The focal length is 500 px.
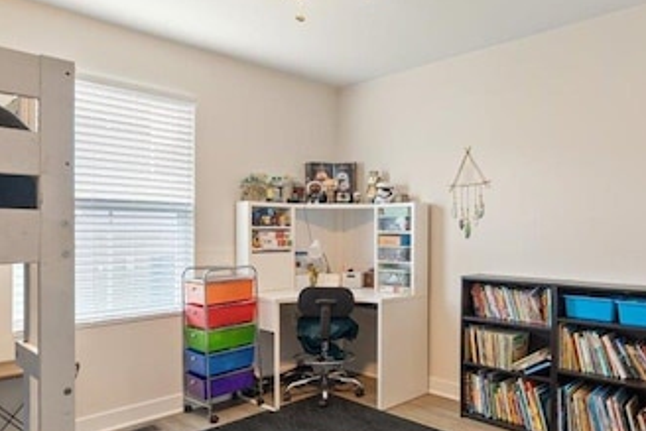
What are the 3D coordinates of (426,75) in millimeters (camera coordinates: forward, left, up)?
(3920, -843, 1107)

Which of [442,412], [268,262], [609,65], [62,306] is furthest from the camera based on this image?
[268,262]

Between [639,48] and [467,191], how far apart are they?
4.66ft

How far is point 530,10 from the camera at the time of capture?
2.86m

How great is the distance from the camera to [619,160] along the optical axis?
2783 mm

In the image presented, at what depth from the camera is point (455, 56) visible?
3698 millimetres

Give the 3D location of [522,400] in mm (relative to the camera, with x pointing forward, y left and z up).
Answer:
(2937, -1238, -1136)

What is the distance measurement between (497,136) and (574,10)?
93cm

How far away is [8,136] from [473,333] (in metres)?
2.83

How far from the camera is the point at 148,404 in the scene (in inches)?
138

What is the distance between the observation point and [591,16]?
2891 mm

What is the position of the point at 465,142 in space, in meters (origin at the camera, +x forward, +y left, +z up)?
(3.63, -1.08, 0.54)

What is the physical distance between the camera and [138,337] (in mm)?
3512

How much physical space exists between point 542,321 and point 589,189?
867 millimetres

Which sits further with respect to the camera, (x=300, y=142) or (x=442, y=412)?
(x=300, y=142)

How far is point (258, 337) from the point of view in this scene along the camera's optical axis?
392cm

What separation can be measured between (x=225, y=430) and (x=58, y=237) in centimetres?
242

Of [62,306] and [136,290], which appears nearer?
[62,306]

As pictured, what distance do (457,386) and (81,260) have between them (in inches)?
105

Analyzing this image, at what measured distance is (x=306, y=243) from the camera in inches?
172

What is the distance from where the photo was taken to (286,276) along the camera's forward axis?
408 centimetres

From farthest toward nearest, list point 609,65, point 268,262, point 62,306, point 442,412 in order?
point 268,262, point 442,412, point 609,65, point 62,306

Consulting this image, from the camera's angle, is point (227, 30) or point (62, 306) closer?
point (62, 306)
